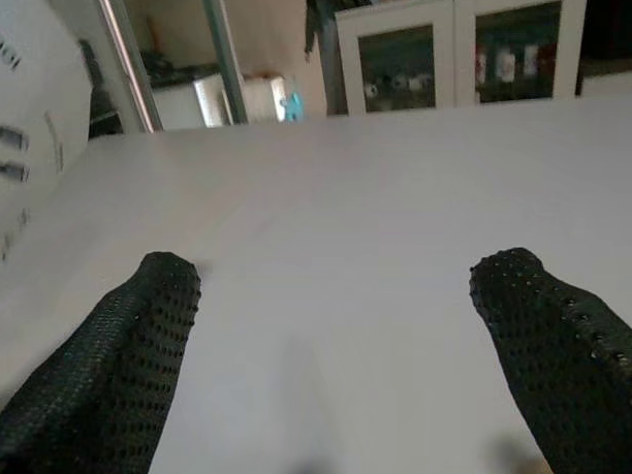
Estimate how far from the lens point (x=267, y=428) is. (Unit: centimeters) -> The distance from the camera to point (x=267, y=428) is 18.3 cm.
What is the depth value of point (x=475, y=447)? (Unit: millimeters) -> Along the camera's viewing axis, point (x=475, y=447) is 159 mm out.
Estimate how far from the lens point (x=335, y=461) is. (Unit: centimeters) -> The depth of point (x=335, y=461) is 16.4 cm.
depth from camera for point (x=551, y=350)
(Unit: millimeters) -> Relative to the camera, point (x=551, y=350) sits at a depth of 75 mm.
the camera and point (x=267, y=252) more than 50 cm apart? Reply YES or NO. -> NO
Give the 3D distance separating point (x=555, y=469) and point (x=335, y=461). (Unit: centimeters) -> The segment joining point (x=555, y=469) and point (x=335, y=461) has a length of 10.8 cm.
